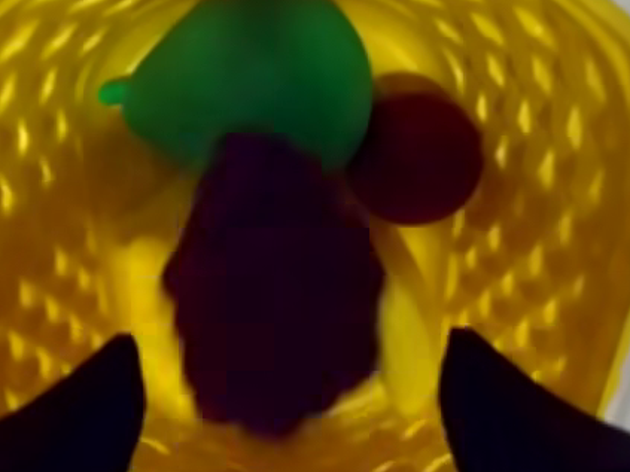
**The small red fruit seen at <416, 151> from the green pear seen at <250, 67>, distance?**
Roughly 6.2 centimeters

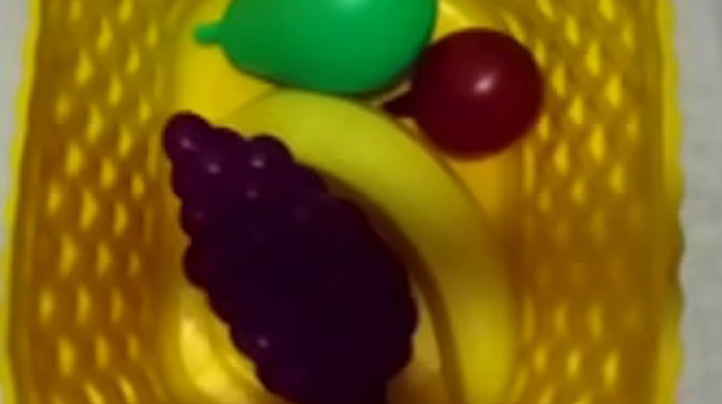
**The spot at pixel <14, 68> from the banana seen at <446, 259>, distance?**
Roughly 19.2 centimeters

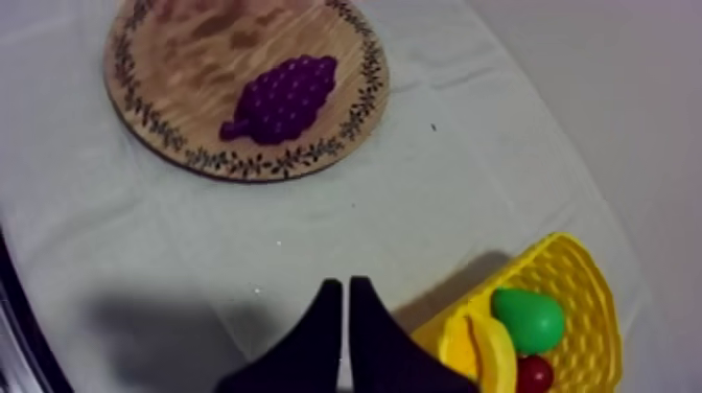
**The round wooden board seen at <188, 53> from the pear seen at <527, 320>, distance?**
Roughly 42.2 centimeters

